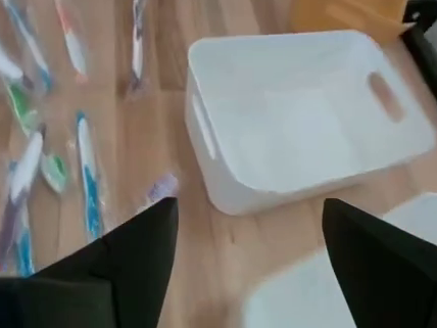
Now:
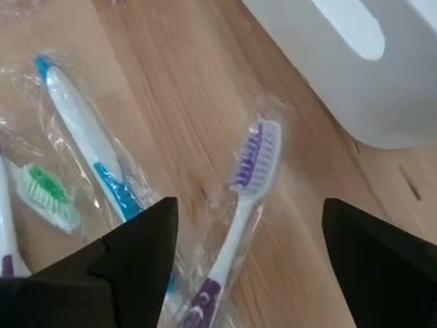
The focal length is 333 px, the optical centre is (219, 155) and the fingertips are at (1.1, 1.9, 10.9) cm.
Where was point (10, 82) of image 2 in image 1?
[61, 116]
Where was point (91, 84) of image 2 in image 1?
[98, 133]
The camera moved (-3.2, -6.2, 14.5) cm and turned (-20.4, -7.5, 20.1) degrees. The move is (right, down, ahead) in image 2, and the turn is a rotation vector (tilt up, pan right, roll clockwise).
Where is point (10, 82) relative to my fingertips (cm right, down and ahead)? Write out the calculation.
In image 1: (61, 116)
Lens distortion: small
Corrected for the turn = (61, 116) rotated by (20.4, 7.5, -20.1) degrees = (76, 47)
Shift in x = 76 - 10 = 66 px
Pixels from centre = 76 - 219 = -143 px
Depth = (focal length * move right - pixels from centre * move ahead) / shift = (333 * (-3.2) - (-143) * 14.5) / 66 = (-1065.6 - (-2073.5)) / 66 = 1007.9 / 66 = 15.3 cm
Right of the camera = (x - centre x) * depth / focal length = (10 - 219) * 15.3 / 333 = -9.6 cm
Down from the camera = (y - centre y) * depth / focal length = (82 - 155) * 15.3 / 333 = -3.4 cm
Offset = (right, down, depth) - fingertips = (-9.6, -3.4, 15.3) - (1.1, 1.9, 10.9) = (-10.7, -5.3, 4.4) cm
Between the fingers? no
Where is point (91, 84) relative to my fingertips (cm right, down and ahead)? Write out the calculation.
In image 1: (98, 133)
Lens distortion: small
Corrected for the turn = (98, 133) rotated by (20.4, 7.5, -20.1) degrees = (117, 50)
Shift in y = 50 - 84 = -34 px
Pixels from centre = 50 - 155 = -105 px
Depth = (focal length * move down - pixels from centre * move ahead) / shift = (333 * (-6.2) - (-105) * 14.5) / (-34) = (-2064.6 - (-1522.5)) / (-34) = -542.1 / (-34) = 15.9 cm
Right of the camera = (x - centre x) * depth / focal length = (91 - 219) * 15.9 / 333 = -6.1 cm
Down from the camera = (y - centre y) * depth / focal length = (84 - 155) * 15.9 / 333 = -3.4 cm
Offset = (right, down, depth) - fingertips = (-6.1, -3.4, 15.9) - (1.1, 1.9, 10.9) = (-7.2, -5.3, 5.0) cm
Between the fingers? no
